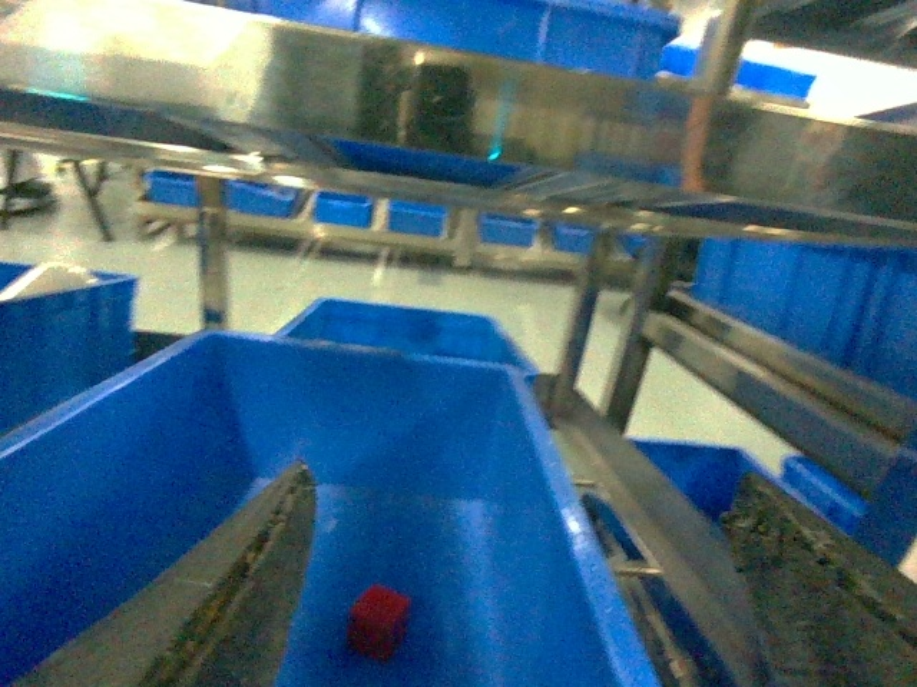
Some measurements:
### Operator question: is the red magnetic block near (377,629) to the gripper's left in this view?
yes

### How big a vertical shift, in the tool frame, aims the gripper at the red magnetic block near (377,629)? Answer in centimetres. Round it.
down: 32

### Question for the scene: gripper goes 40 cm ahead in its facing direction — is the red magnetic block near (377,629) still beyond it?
no

